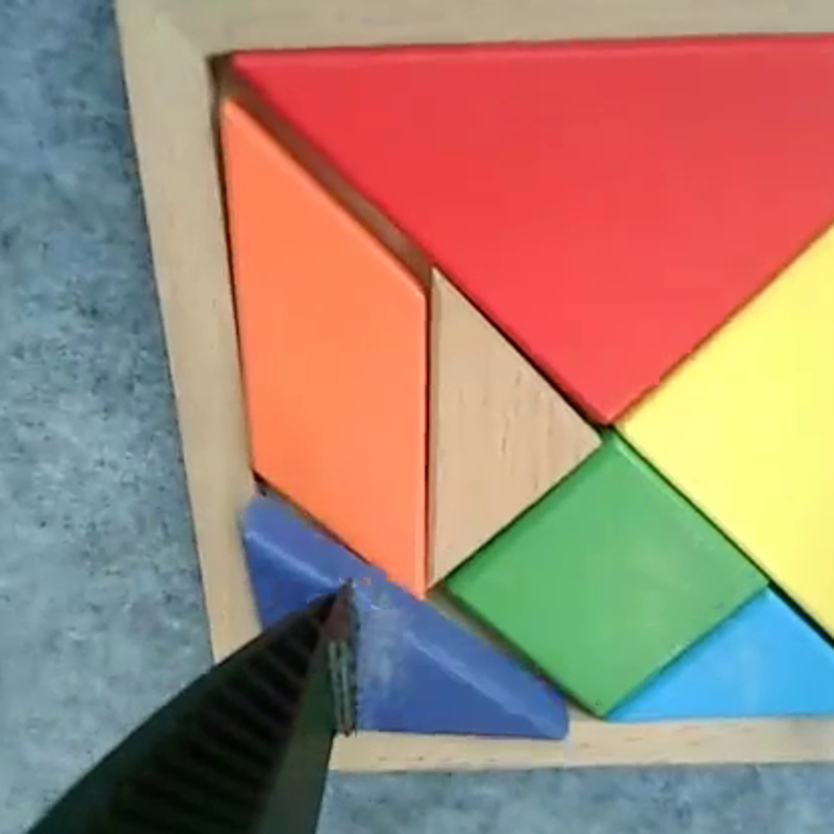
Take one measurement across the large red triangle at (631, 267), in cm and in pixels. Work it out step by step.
Physical span: about 4.5 cm
Opposite edges: (626, 43), (635, 400)
Span in pixels = sqrt((635 - 626)^2 + (400 - 43)^2) = 357 px
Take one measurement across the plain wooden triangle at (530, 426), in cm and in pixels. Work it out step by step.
Physical span: about 2.3 cm
Opposite edges: (430, 426), (590, 426)
Span in pixels = 590 - 430 = 160 px
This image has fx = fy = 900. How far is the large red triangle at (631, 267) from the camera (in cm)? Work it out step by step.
Depth = focal length * physical span / span in pixels = 900 * 4.5 / 357 = 11.3 cm
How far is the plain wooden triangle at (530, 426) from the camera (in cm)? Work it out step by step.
Depth = focal length * physical span / span in pixels = 900 * 2.3 / 160 = 12.9 cm
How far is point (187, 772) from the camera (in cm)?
9.3
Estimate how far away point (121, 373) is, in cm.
13.6
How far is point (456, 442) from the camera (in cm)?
13.0
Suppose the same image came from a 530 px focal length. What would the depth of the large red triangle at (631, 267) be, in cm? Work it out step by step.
Depth = focal length * physical span / span in pixels = 530 * 4.5 / 357 = 6.7 cm
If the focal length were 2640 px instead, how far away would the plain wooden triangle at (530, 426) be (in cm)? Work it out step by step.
Depth = focal length * physical span / span in pixels = 2640 * 2.3 / 160 = 37.9 cm
